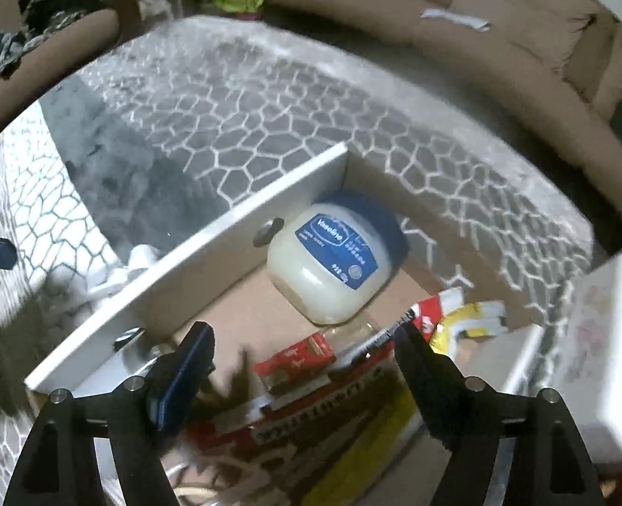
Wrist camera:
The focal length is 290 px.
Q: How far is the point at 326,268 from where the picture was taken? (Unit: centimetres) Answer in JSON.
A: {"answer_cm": 16.0}
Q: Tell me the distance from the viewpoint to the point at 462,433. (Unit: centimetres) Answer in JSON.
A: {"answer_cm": 5.5}
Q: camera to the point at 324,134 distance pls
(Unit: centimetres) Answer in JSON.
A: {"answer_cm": 27.6}
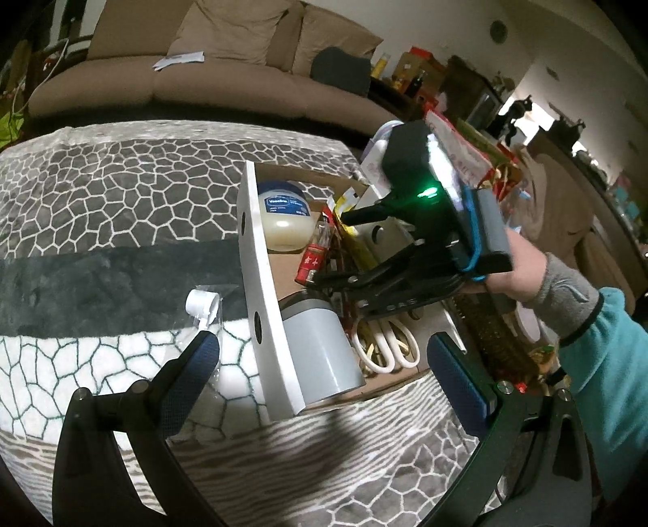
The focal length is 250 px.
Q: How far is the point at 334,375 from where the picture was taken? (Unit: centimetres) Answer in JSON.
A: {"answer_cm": 15.2}
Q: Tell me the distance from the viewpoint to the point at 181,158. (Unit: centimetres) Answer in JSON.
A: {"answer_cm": 30.9}
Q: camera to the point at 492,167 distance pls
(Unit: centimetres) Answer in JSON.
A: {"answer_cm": 32.7}
